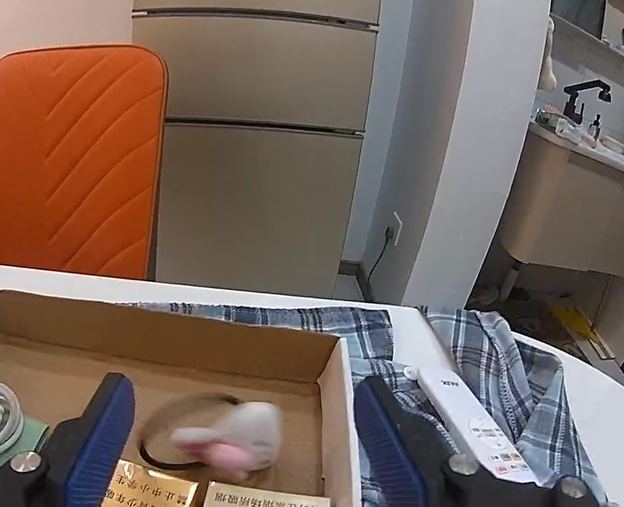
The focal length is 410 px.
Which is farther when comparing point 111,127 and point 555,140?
point 555,140

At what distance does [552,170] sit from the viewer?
105.4 centimetres

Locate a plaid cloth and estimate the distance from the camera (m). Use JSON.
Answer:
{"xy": [517, 383], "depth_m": 0.264}

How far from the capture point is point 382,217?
1.509 meters

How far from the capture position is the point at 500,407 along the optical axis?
0.833 ft

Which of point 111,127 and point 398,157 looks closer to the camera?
point 111,127

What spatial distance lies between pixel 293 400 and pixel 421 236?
3.289ft

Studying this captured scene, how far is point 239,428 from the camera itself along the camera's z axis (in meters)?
0.180

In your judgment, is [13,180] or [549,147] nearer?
[13,180]

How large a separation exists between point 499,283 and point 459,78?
1122mm

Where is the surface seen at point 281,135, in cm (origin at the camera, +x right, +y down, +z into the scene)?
(-6.2, -26.0, 88.2)

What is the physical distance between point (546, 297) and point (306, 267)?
148.0 centimetres

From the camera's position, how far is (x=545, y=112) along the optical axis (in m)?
1.045

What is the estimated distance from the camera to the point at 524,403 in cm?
25.0

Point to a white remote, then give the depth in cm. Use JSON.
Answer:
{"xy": [477, 424], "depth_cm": 21.6}

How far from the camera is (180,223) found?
0.965 m

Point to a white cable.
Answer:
[1, 417]

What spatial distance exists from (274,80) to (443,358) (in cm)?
70.5

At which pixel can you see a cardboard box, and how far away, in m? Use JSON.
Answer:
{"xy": [329, 363], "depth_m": 0.229}

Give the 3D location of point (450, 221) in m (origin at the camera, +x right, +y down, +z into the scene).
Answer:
(0.398, -0.093, 1.131)

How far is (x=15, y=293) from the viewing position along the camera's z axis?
206 millimetres
